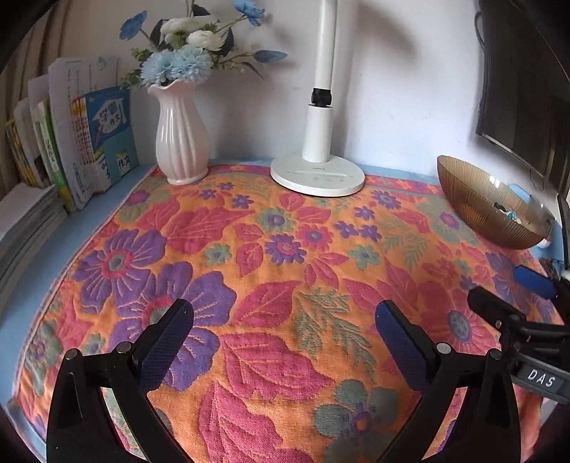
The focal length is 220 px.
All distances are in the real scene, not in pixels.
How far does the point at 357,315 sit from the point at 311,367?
0.06m

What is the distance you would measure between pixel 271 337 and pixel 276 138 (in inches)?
15.50

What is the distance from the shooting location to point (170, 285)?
0.17m

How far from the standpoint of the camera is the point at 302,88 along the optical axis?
0.35 metres

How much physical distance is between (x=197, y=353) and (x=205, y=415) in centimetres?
4.5

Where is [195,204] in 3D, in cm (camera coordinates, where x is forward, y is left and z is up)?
(26.5, 11.2, 4.3)

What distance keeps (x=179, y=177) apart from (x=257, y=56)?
256mm

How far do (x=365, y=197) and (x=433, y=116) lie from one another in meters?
0.32

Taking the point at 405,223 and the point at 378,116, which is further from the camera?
the point at 378,116

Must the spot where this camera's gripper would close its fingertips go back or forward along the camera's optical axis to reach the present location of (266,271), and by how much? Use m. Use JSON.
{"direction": "forward", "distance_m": 0.061}

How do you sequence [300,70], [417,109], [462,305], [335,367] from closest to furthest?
[335,367] → [462,305] → [300,70] → [417,109]

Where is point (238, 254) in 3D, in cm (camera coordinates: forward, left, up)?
(20.6, 4.1, -1.6)

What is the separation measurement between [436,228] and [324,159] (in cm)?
22.0

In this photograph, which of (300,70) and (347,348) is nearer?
(347,348)

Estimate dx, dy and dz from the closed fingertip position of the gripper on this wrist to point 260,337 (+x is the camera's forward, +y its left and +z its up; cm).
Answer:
(1.2, 1.5, -3.5)

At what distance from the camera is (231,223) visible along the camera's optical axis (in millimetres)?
243

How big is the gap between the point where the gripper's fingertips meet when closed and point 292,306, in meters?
0.04

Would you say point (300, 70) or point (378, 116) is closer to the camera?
point (300, 70)

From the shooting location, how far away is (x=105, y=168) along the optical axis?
322mm

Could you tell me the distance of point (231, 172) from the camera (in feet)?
1.14

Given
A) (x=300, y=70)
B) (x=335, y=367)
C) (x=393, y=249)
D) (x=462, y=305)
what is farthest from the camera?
(x=300, y=70)

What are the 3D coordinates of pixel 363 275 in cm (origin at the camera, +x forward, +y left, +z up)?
(19.2, -7.5, -3.5)

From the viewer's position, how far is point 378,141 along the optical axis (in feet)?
1.37

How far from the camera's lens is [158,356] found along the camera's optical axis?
68mm

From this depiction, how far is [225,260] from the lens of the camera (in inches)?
7.83

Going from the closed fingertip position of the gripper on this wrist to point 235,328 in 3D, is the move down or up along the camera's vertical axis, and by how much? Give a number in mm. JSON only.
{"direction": "down", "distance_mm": 31}

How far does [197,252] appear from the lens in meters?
0.20
